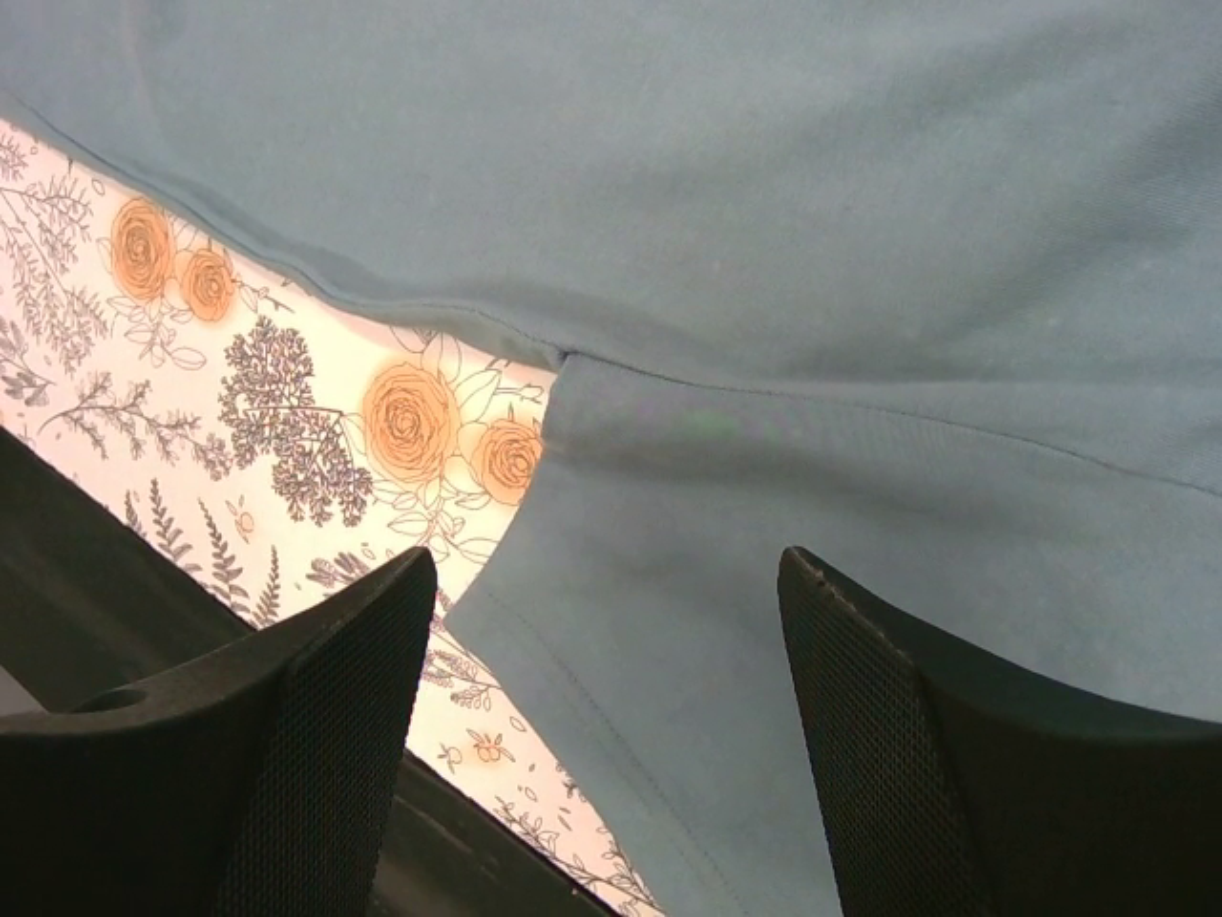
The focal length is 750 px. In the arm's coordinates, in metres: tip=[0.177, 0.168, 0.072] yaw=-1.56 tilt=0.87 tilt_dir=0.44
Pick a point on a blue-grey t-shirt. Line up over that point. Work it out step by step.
Blue-grey t-shirt: at (863, 272)
Going straight down, the gripper lands at: (708, 516)
Gap right in the image ≈ 0.040 m
Gap up in the image ≈ 0.063 m
Image right, in the arm's axes = (cos(yaw), sin(yaw)) = (cos(-1.56), sin(-1.56)) = (0.011, -1.000)
Image up, in the arm's axes = (-sin(yaw), cos(yaw)) = (1.000, 0.011)
Move = gap right × image right + gap up × image up = 0.040 × (0.011, -1.000) + 0.063 × (1.000, 0.011) = (0.063, -0.039) m
Target = tip + move = (0.177, 0.168) + (0.063, -0.039) = (0.240, 0.129) m
Distance to move = √(0.063² + (-0.039)²) = 0.074 m
Lined up before moving (within 0.02 m)? 0.074 ≥ 0.02, so no
